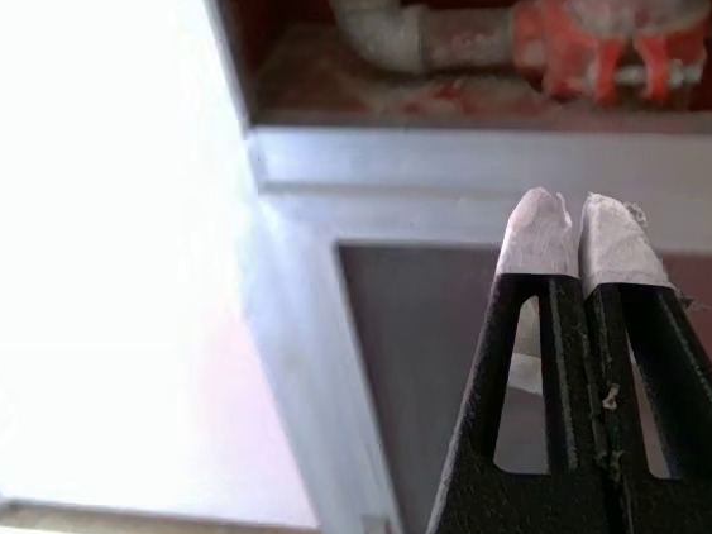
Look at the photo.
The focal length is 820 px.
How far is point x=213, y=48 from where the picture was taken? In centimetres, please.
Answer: 43.3 centimetres.
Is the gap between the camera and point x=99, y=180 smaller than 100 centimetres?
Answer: Yes.
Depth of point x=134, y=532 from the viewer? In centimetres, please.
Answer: 124.6 centimetres.
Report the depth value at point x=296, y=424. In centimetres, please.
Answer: 63.0 centimetres.
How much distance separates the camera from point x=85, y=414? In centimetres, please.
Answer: 109.8 centimetres.
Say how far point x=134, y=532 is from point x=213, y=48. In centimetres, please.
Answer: 97.7 centimetres.
